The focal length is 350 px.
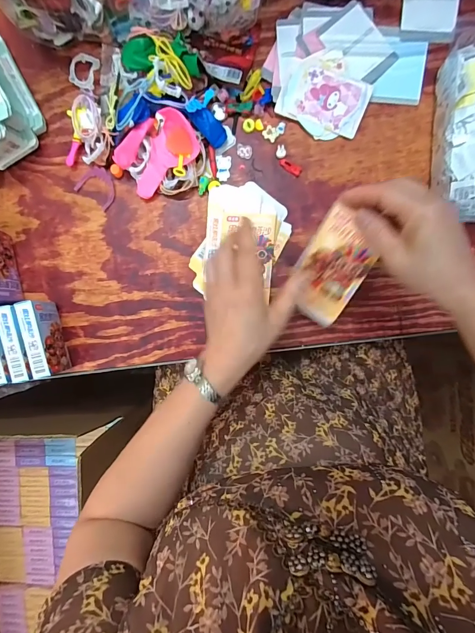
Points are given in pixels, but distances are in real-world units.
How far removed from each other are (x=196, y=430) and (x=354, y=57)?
476mm

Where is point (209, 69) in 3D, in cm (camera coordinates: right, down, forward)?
(-3.6, -29.4, 44.4)

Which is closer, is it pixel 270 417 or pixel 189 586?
pixel 189 586

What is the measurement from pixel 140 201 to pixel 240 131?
15.5 cm

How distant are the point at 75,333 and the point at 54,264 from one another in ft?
0.32

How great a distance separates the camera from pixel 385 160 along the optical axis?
1.545 feet

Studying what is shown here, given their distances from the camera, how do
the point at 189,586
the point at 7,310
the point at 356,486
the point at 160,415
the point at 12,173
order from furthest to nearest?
the point at 12,173, the point at 7,310, the point at 160,415, the point at 356,486, the point at 189,586

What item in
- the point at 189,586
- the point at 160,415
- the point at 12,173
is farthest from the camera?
the point at 12,173

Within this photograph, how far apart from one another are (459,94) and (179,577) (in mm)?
545

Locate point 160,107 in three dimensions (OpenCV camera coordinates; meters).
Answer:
(-0.094, -0.245, 0.428)

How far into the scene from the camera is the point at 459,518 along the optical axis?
22.5 cm

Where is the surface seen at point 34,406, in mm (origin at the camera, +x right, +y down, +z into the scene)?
(-522, 232, 851)

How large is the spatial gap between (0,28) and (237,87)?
31.4 cm

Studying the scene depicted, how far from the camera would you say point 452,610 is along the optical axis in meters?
0.18

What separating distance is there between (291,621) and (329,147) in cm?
48.1

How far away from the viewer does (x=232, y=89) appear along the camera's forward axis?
45.6 cm

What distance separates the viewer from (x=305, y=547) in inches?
8.17

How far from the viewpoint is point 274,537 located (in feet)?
0.70

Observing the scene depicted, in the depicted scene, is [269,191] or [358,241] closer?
[358,241]

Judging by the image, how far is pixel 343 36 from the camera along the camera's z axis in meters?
0.46

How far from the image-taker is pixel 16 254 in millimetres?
459

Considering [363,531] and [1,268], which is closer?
[363,531]

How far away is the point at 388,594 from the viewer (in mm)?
189
